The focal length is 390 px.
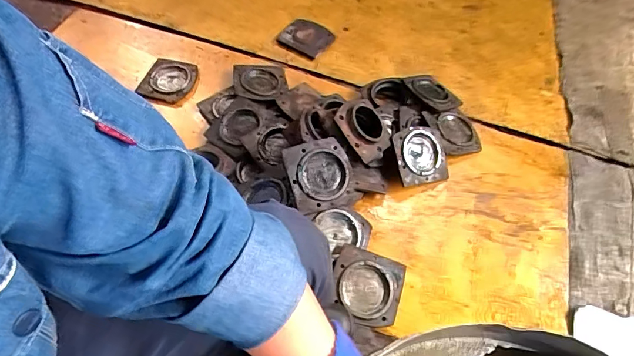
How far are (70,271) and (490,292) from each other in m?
0.911

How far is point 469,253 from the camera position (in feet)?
3.332

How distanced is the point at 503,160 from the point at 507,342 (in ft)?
2.877

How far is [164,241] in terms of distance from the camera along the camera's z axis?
260mm

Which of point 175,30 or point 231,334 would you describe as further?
point 175,30

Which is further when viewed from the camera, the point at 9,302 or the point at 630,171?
the point at 630,171

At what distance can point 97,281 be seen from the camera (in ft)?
0.949

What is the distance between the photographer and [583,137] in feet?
4.442

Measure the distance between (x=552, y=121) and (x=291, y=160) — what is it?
1.001m

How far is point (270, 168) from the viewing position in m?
1.093

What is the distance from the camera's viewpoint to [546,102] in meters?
1.485

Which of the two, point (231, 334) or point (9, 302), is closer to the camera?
point (9, 302)

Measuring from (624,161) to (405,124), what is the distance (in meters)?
0.718

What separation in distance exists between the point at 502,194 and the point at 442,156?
0.668 ft

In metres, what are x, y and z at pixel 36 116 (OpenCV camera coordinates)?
(-0.135, -0.030, 0.191)

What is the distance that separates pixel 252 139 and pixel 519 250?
0.780m

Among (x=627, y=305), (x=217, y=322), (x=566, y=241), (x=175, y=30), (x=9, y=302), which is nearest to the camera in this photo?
(x=9, y=302)

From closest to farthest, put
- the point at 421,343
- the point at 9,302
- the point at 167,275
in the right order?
the point at 9,302 → the point at 167,275 → the point at 421,343

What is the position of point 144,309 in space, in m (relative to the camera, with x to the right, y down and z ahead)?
(-0.136, 0.104, 0.314)

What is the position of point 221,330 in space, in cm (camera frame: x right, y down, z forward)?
(-7.6, 12.1, 31.4)

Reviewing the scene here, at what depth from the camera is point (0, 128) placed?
18.5cm

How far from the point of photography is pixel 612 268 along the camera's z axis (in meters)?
1.033

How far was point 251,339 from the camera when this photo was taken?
0.316m
